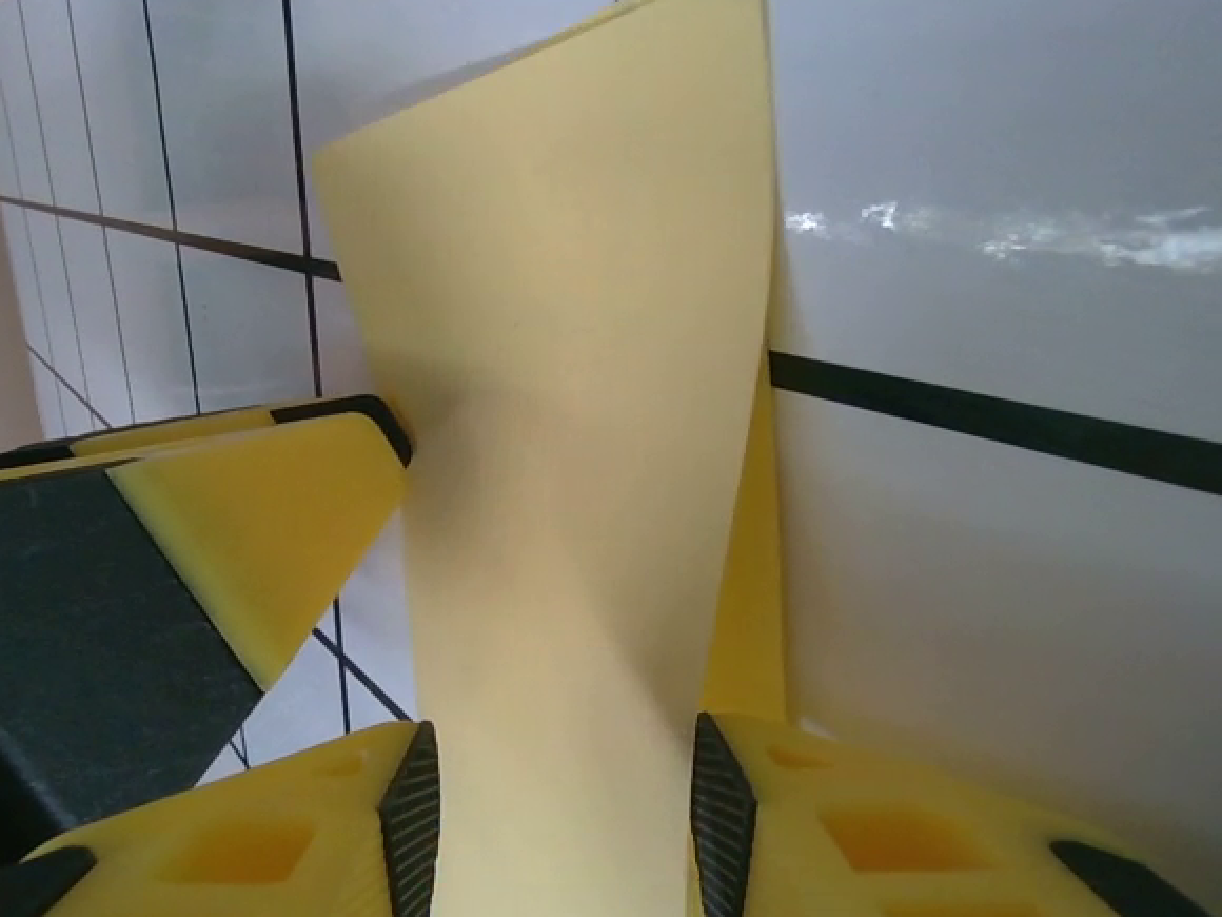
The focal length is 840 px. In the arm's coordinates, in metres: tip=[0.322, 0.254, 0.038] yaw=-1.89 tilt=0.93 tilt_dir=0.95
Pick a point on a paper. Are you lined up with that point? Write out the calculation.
Paper: at (569, 403)
Going straight down, the gripper lands at: (720, 686)
Error right in the image ≈ -0.028 m
Error up in the image ≈ 0.035 m
Image right, in the arm's axes = (cos(yaw), sin(yaw)) = (cos(-1.89), sin(-1.89)) = (-0.314, -0.949)
Image up, in the arm's axes = (-sin(yaw), cos(yaw)) = (0.949, -0.314)
Move = error right × image right + error up × image up = -0.028 × (-0.314, -0.949) + 0.035 × (0.949, -0.314) = (0.042, 0.016) m
Target = tip + move = (0.322, 0.254) + (0.042, 0.016) = (0.364, 0.270) m
Distance to move = √(0.042² + 0.016²) = 0.045 m
Lined up (within 0.02 m)? 0.045 ≥ 0.02, so no
